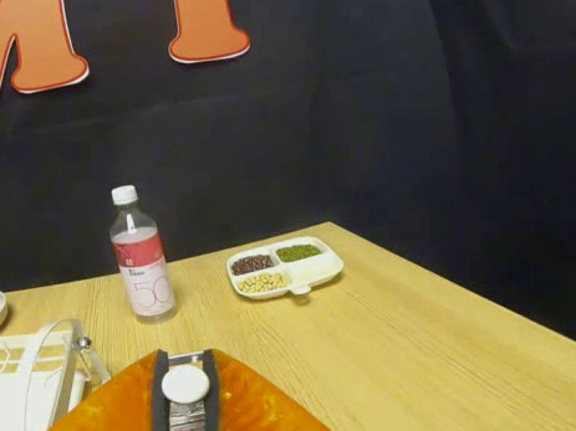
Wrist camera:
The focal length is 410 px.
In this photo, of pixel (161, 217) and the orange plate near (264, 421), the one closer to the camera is the orange plate near (264, 421).
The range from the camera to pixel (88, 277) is 674 millimeters.
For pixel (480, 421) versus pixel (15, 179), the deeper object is pixel (15, 179).
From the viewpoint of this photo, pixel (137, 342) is 417 millimeters away.
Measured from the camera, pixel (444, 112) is 837 millimeters away.
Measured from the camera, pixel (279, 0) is 692 millimeters away.
